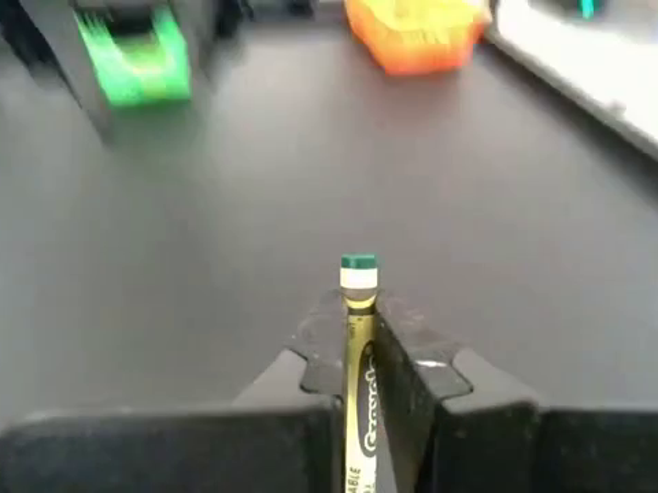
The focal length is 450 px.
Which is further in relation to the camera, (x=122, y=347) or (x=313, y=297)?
(x=313, y=297)

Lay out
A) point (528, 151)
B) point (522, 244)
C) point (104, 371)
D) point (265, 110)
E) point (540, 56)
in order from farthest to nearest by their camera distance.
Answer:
point (540, 56) → point (265, 110) → point (528, 151) → point (522, 244) → point (104, 371)

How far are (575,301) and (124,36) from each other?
286 mm

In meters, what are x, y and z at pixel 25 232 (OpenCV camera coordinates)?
(-0.202, -0.010, 0.288)

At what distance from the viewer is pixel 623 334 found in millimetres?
252

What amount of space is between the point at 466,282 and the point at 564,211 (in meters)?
0.109

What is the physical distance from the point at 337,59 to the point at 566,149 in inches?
10.08

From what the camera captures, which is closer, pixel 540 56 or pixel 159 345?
pixel 159 345

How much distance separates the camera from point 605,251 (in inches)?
11.67

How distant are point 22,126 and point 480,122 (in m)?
0.407

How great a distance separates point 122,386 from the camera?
217mm

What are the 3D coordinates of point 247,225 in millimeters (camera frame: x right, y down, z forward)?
(-55, -14, 301)

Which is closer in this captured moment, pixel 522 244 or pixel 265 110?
pixel 522 244

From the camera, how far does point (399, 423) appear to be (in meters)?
0.082

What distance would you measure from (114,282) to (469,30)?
408 mm

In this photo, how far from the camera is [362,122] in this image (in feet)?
1.311

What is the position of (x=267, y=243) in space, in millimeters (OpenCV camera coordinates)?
(-40, -2, 289)

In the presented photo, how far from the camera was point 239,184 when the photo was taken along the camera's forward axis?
1.089 ft

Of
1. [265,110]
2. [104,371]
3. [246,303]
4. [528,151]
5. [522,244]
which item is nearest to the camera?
[104,371]

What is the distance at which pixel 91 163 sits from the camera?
0.344m

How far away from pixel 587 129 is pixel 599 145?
27 mm

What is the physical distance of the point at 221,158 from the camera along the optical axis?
35.4 centimetres

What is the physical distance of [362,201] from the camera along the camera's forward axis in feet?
1.054
